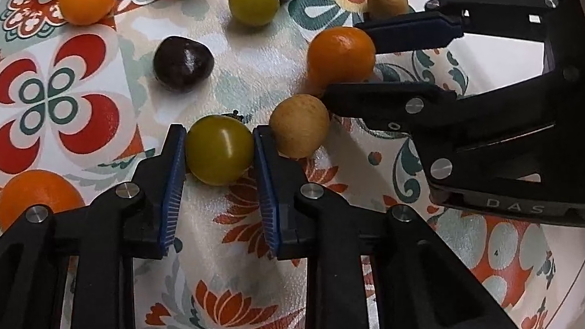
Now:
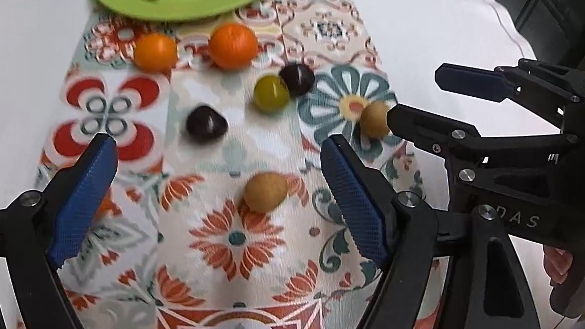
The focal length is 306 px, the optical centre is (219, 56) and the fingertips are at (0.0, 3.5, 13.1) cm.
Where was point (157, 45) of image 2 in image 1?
out of view
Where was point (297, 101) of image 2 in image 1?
[285, 5]
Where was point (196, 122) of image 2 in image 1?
[169, 62]
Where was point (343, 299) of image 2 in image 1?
[439, 228]
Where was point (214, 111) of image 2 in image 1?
[189, 40]
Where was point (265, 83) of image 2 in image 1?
out of view
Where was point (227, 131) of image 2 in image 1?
[214, 64]
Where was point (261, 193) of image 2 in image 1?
[297, 128]
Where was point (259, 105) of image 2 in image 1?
[243, 20]
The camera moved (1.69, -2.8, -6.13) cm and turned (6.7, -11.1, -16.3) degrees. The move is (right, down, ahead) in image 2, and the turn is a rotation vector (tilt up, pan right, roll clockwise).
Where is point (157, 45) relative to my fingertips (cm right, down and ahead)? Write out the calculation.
Same point in image 1: out of view, so can't triangulate
Depth ~ 24.3 cm
Right of the camera = (x - centre x) * depth / focal length = (157 - 219) * 24.3 / 306 = -4.9 cm
Down from the camera = (y - centre y) * depth / focal length = (45 - 56) * 24.3 / 306 = -0.9 cm
Offset = (right, down, depth) - fingertips = (-4.9, -0.9, 24.3) - (0.0, 3.5, 13.1) = (-4.9, -4.4, 11.2) cm
Between the fingers? no
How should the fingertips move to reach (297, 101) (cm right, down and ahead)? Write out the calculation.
Same point in image 1: (285, 5)
Lens distortion: small
Corrected for the turn = (285, 5) rotated by (-6.7, 11.1, 16.3) degrees = (356, 69)
Disparity in x = 356 - 297 = 59 px
Pixels from centre = 356 - 219 = 137 px
Depth = (focal length * move right - pixels from centre * move ahead) / disparity = (306 * 1.69 - 137 * (-6.13)) / 59 = (517.14 - (-839.81)) / 59 = 1356.95 / 59 = 23.0 cm
Right of the camera ~ 6.1 cm
Down from the camera ~ 3.5 cm
Offset = (right, down, depth) - fingertips = (6.1, 3.5, 23.0) - (0.0, 3.5, 13.1) = (6.1, 0.0, 9.9) cm
Between the fingers? no
